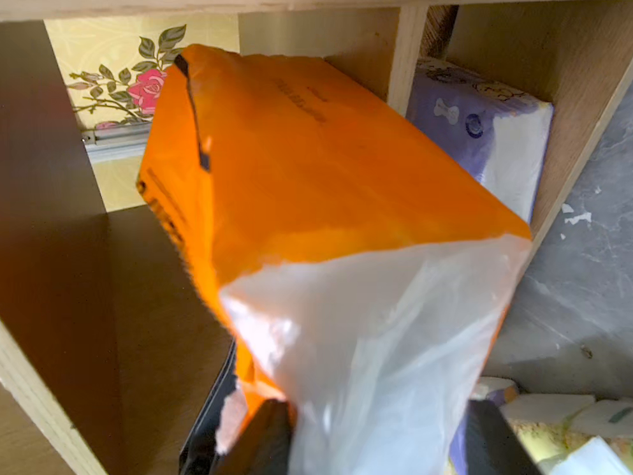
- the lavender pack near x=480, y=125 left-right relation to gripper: right
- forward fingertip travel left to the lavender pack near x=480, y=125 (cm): 18.9
